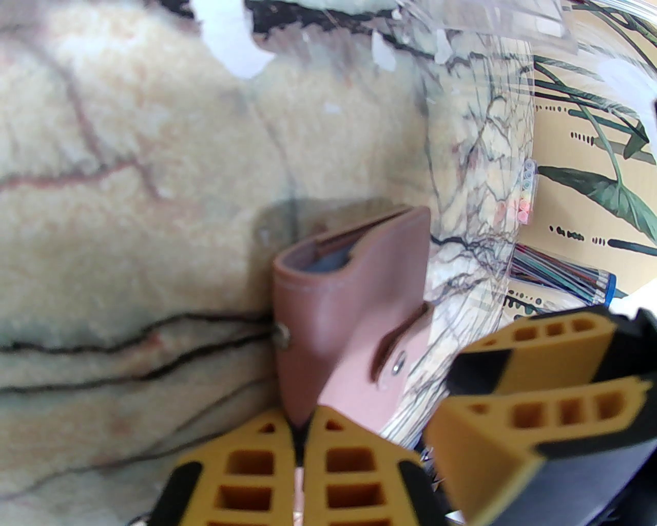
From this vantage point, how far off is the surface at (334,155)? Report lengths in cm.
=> About 8.5 centimetres
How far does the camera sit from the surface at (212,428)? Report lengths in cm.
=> About 7.8 centimetres
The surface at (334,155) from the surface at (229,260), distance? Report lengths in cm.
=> About 3.8 centimetres
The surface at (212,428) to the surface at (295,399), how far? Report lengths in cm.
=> About 2.4 centimetres
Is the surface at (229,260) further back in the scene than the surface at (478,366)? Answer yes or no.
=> No
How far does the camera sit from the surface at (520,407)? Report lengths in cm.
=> About 6.4 centimetres
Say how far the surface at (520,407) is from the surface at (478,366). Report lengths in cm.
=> About 3.0 centimetres
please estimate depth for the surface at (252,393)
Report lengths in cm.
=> About 8.6 centimetres
